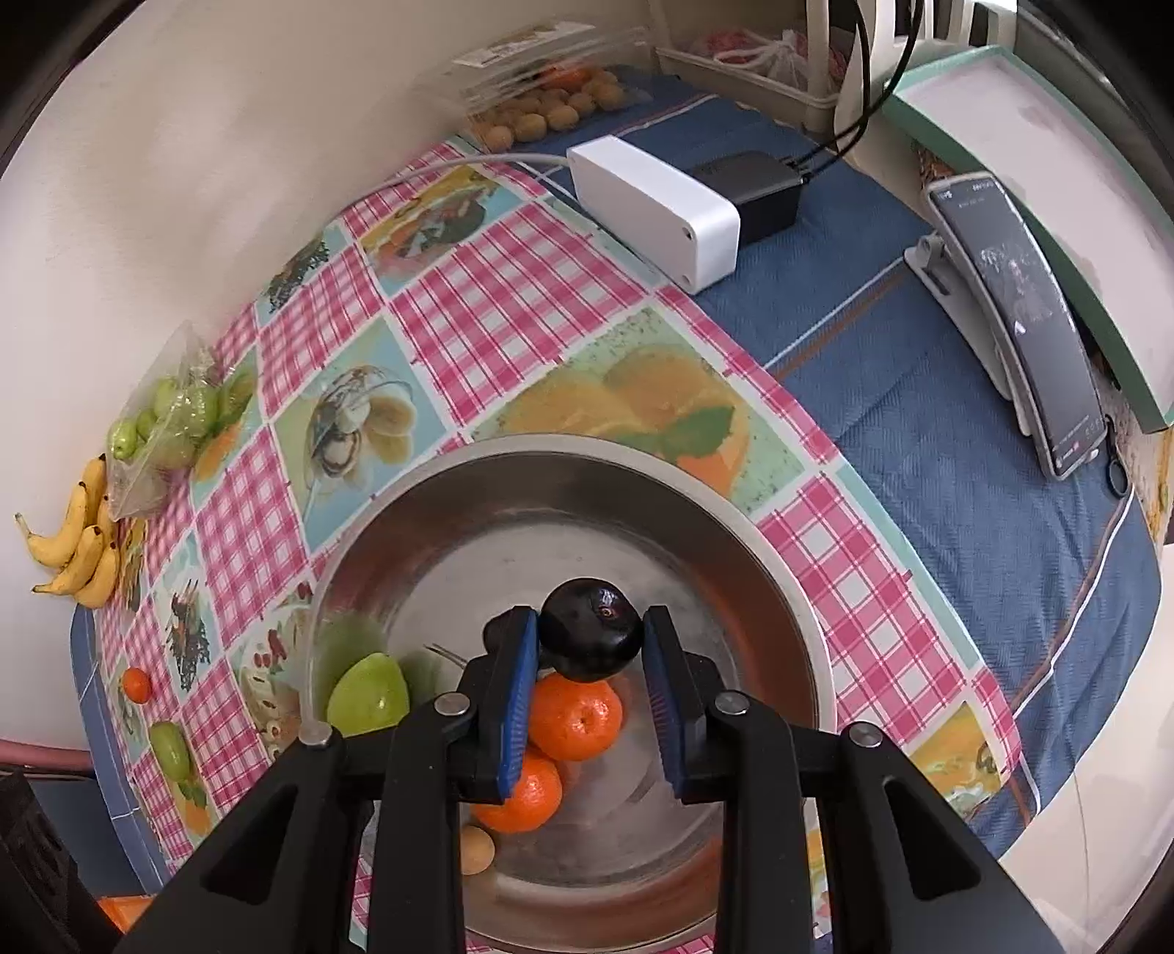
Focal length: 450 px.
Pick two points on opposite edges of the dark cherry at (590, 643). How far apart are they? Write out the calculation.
Physical span ≈ 2.9 cm
Edge pixels: (590, 578), (590, 681)
Span in the image = 681 − 578 = 103 px
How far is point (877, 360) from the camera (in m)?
0.18
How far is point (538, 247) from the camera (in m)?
0.24
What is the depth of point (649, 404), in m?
0.20
